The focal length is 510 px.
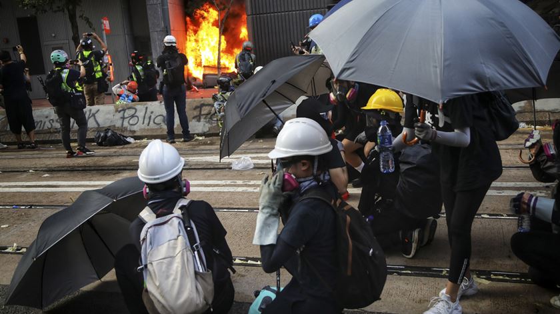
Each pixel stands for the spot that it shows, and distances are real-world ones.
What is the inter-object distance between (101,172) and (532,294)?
6996 millimetres

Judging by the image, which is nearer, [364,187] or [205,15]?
[364,187]

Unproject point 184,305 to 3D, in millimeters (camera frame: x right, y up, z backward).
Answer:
(-540, -839, -2891)

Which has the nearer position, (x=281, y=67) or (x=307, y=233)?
(x=307, y=233)

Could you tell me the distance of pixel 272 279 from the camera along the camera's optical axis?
4387 mm

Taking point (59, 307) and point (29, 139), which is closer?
point (59, 307)

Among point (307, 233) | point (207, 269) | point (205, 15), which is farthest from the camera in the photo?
point (205, 15)

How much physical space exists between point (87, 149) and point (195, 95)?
319 inches

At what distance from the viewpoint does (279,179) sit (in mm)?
2684

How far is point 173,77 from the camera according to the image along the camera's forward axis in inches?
401

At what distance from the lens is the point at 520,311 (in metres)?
3.55

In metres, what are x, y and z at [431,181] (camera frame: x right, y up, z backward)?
(1.27, -0.21, -4.27)

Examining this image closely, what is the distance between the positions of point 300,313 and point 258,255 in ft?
6.91

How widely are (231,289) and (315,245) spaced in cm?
98

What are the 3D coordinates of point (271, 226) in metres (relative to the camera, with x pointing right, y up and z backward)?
(-0.05, -0.36, -2.66)

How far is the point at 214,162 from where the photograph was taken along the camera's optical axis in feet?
28.5

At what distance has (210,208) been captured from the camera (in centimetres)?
329

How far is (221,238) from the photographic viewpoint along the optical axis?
11.0ft

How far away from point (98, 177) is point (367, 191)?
5210 mm

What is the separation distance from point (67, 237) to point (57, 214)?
20 centimetres

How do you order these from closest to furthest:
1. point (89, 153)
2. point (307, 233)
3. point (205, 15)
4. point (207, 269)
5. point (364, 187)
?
1. point (307, 233)
2. point (207, 269)
3. point (364, 187)
4. point (89, 153)
5. point (205, 15)

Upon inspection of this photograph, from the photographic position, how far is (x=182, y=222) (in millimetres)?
3043

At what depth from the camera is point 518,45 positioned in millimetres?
2900
